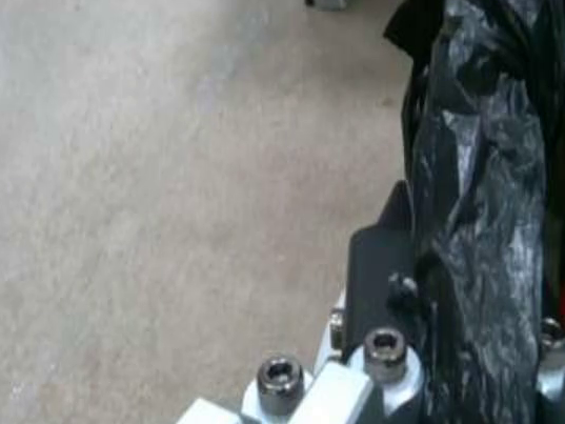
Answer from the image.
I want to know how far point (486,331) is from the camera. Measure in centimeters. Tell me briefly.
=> The distance between the lens and point (486,331) is 9.6 cm.
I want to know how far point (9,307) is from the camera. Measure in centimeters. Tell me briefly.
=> The distance between the lens and point (9,307) is 66.6 cm.
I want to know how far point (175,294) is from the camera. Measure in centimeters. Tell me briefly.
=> The distance between the lens and point (175,294) is 60.1 cm.
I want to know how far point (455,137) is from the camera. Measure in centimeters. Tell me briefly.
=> The distance between the lens and point (455,137) is 11.2 cm.
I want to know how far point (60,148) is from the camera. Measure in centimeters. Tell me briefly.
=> The distance between the lens and point (60,148) is 80.5 cm.
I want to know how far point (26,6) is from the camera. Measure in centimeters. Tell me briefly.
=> The distance between the lens and point (26,6) is 108.7 cm.
